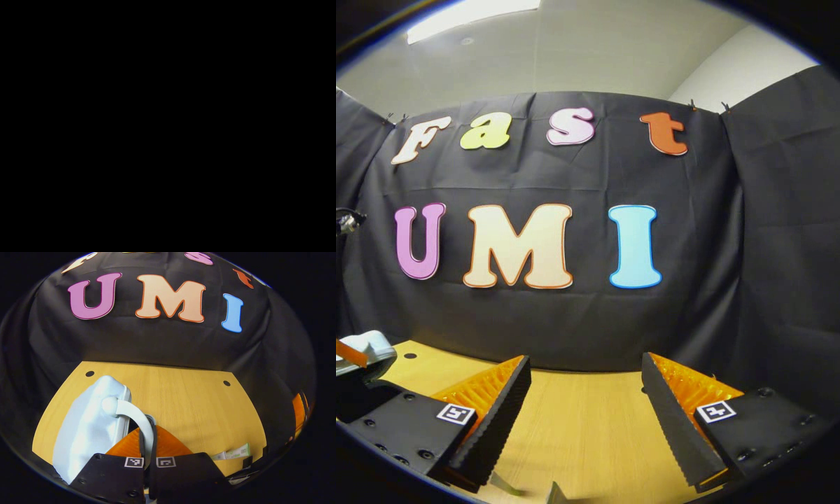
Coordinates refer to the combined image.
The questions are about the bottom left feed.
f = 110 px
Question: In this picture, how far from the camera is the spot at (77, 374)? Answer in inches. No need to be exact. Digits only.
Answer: 20

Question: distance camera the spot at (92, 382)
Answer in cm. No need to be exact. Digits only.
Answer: 48

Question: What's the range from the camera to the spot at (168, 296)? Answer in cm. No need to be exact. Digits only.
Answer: 39

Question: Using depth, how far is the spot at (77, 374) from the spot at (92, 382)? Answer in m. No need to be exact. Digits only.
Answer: 0.15

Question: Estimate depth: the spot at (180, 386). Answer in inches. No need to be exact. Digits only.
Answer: 22

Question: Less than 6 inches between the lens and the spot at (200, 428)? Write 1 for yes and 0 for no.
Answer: 0

